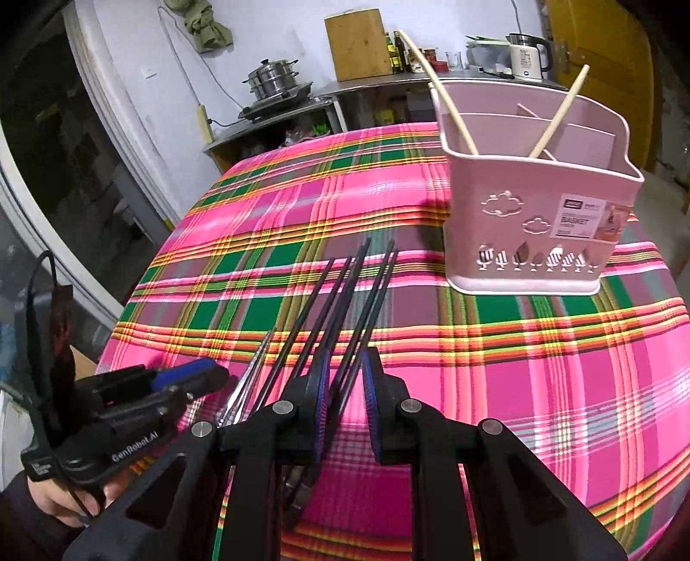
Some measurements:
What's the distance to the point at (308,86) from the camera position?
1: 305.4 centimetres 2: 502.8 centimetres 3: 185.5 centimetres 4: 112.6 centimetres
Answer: 4
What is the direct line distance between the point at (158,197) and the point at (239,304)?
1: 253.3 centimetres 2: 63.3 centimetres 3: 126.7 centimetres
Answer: 3
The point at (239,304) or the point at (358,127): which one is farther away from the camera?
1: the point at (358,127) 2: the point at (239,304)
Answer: 1
